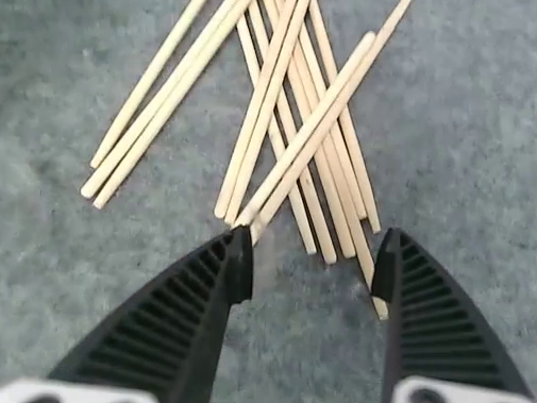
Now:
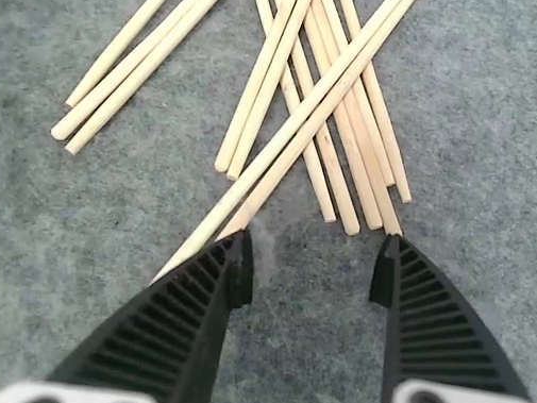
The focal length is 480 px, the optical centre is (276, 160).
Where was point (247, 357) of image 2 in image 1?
[246, 370]
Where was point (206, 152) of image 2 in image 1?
[208, 198]
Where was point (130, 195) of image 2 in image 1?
[147, 239]
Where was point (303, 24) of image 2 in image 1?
[286, 74]
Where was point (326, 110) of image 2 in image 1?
[309, 152]
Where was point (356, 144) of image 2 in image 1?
[333, 183]
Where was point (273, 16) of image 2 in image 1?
[260, 68]
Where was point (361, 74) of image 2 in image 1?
[337, 118]
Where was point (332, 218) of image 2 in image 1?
[313, 250]
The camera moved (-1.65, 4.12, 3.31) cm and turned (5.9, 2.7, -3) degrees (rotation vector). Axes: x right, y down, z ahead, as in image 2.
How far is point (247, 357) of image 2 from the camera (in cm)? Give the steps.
Same point in image 1: (246, 370)
Lens distortion: small
With the camera's turn undone = (246, 370) rotated by (-5.9, -2.7, 3) degrees = (208, 430)
Shift in y = 430 - 357 = 73 px
Pixels from centre = 430 - 160 = 270 px
Depth = (focal length * move down - pixels from centre * move ahead) / shift = (480 * 4.12 - 270 * 3.31) / 73 = (1977.6 - 893.7) / 73 = 1083.9 / 73 = 14.8 cm
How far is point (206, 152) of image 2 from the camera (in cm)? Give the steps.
Same point in image 1: (208, 198)
Lens distortion: small
With the camera's turn undone = (208, 198) rotated by (-5.9, -2.7, 3) degrees = (180, 245)
Shift in y = 245 - 152 = 93 px
Pixels from centre = 245 - 160 = 85 px
Depth = (focal length * move down - pixels from centre * move ahead) / shift = (480 * 4.12 - 85 * 3.31) / 93 = (1977.6 - 281.35) / 93 = 1696.25 / 93 = 18.2 cm
